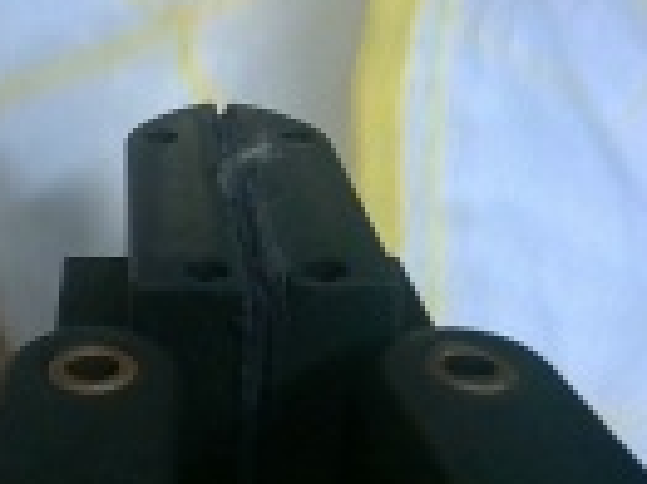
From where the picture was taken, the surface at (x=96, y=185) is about 10.6 cm away.
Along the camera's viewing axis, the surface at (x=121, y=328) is 7.7 cm out.
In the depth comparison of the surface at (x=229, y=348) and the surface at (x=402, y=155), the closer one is the surface at (x=229, y=348).
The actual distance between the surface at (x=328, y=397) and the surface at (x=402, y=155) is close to 4.4 cm.
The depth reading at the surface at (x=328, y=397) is 8.0 cm.
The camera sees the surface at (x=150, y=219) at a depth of 8.6 cm.
